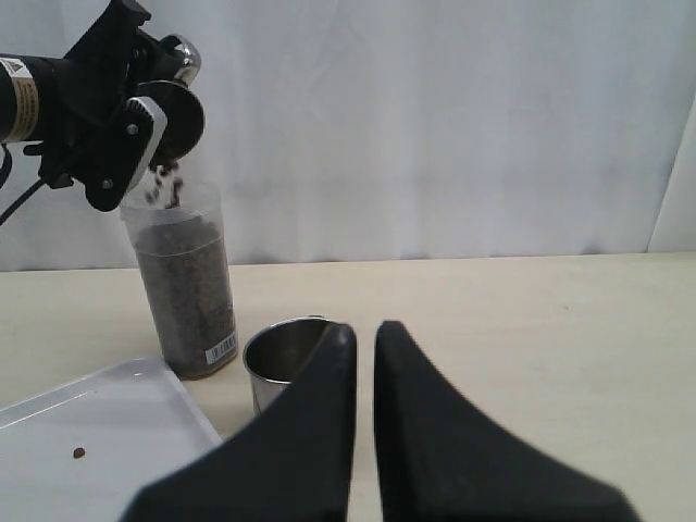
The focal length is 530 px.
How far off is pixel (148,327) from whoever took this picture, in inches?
That's 23.7 in.
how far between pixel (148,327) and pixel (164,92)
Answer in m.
Close to 0.333 m.
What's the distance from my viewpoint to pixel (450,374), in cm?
Roughly 48.8 cm from the viewpoint.
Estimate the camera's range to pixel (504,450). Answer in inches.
About 2.6 in.
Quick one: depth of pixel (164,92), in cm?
It's 35.1 cm away.
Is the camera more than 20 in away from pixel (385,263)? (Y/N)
Y.
